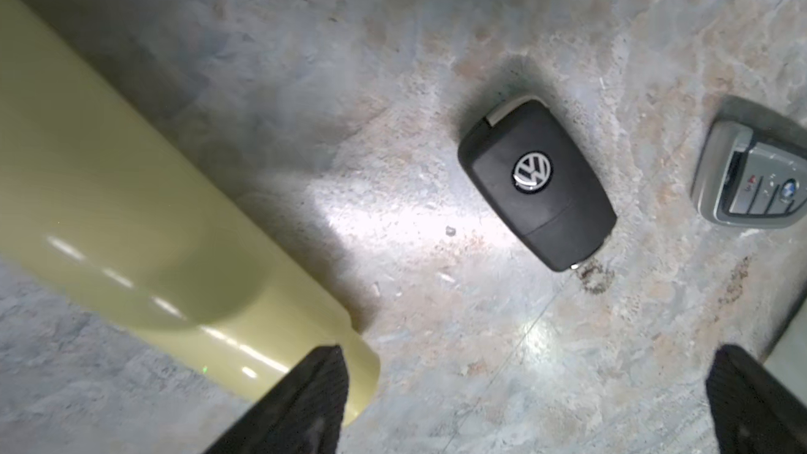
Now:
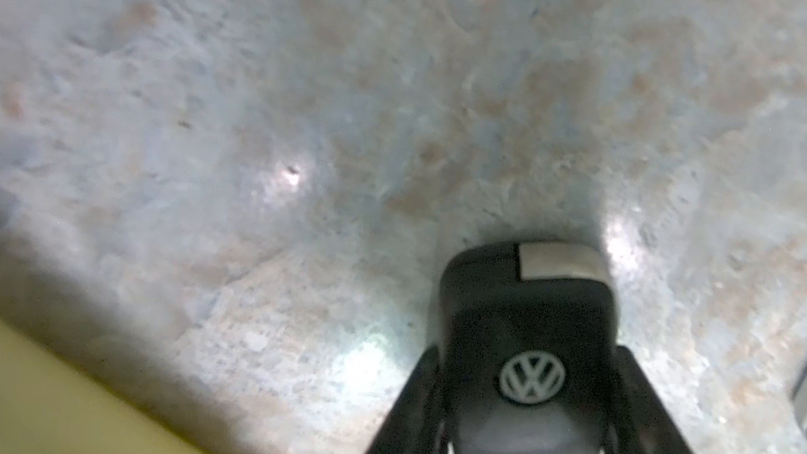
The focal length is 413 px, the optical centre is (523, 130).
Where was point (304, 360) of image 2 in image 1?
[391, 198]
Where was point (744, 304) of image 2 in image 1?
[658, 128]
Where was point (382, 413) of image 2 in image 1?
[442, 240]
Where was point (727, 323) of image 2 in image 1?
[650, 142]
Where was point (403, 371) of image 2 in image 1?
[457, 201]
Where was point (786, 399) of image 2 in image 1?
[688, 197]
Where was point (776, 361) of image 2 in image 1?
[679, 168]
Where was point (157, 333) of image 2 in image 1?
[289, 186]
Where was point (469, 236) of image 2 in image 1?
[502, 90]
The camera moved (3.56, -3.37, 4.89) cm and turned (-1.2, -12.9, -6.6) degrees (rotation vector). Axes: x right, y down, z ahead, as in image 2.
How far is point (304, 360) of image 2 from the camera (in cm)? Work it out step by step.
Same point in image 1: (391, 198)
Lens distortion: small, but non-square pixels can throw off triangulation
Depth by eye ≈ 9.2 cm
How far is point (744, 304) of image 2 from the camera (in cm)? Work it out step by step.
Same point in image 1: (658, 128)
Lens distortion: small, but non-square pixels can throw off triangulation
Depth by eye ≈ 9.5 cm
